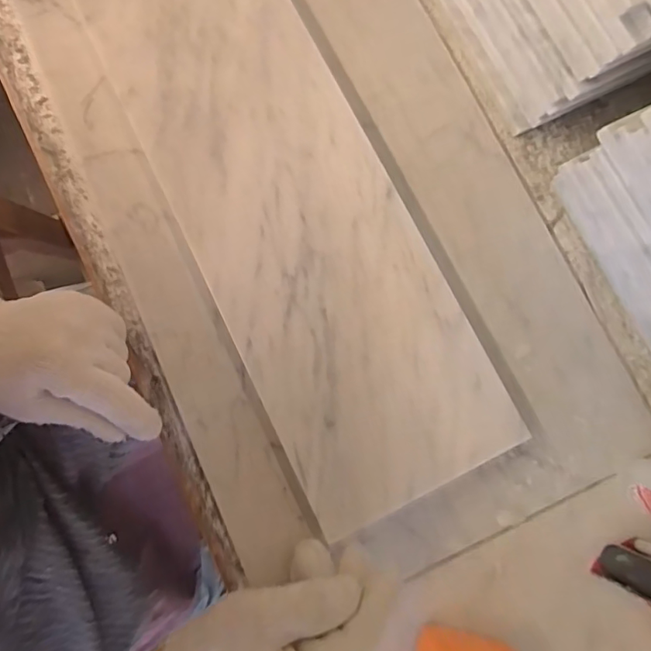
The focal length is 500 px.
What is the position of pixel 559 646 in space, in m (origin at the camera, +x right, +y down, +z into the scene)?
(0.148, 0.207, 0.381)

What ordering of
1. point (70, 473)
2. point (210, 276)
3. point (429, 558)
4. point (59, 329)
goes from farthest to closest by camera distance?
point (70, 473) → point (429, 558) → point (210, 276) → point (59, 329)

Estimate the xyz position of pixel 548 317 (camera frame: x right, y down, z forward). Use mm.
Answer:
(157, -10, 394)

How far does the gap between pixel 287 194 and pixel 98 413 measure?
0.193 metres

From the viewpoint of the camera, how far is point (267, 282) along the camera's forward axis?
1.132ft

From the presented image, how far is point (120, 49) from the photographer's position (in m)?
0.340

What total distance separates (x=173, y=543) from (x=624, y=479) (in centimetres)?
54.3

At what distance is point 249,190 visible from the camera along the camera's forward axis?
13.61 inches

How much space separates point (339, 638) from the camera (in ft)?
0.973

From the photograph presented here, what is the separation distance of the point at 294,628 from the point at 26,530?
0.229m

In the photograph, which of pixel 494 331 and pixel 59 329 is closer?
pixel 59 329

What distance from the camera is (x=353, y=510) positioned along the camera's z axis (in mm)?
344

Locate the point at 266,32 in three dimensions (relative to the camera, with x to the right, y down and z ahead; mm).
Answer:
(-45, -222, 354)

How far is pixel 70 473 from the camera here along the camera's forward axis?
428 mm

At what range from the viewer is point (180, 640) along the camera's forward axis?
0.304 meters

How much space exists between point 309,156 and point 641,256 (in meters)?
0.239

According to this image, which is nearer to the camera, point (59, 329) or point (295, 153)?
point (59, 329)

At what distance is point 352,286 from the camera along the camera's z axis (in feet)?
1.163

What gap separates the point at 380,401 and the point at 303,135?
19.5cm

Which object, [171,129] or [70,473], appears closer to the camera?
[171,129]

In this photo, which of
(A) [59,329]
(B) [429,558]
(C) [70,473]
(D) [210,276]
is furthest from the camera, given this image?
(C) [70,473]

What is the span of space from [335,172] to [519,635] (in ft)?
1.100

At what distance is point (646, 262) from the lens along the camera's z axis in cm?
38.1
